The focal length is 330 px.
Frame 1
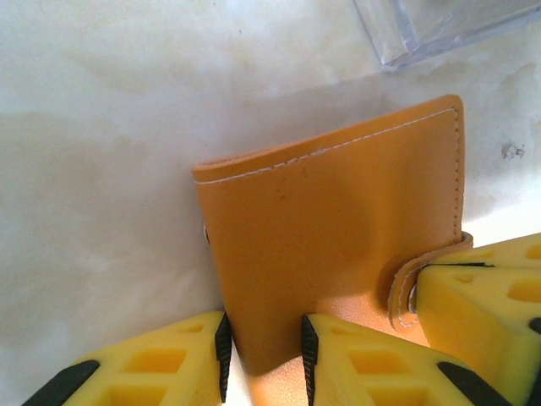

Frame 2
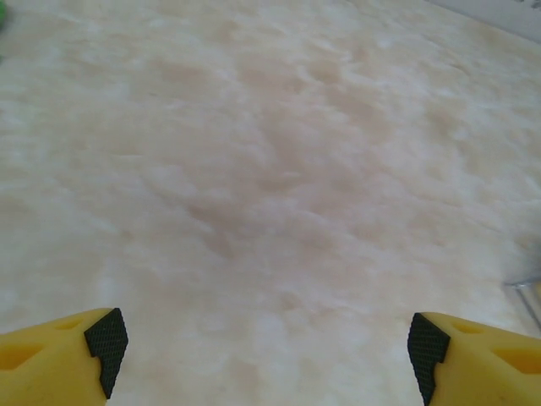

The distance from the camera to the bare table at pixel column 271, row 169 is 0.28m.
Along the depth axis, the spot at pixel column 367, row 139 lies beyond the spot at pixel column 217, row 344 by 0.10m.
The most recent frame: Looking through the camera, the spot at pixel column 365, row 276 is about 0.26m away.
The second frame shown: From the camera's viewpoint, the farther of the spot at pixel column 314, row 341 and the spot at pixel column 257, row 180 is the spot at pixel column 257, row 180.
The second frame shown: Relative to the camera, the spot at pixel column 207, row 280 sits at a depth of 0.23m.
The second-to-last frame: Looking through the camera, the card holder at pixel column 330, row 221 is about 0.08m away.
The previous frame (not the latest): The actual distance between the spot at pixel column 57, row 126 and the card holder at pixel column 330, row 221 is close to 0.06m.
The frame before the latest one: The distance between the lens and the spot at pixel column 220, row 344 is 0.08m.
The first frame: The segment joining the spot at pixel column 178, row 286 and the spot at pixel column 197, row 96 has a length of 0.05m.
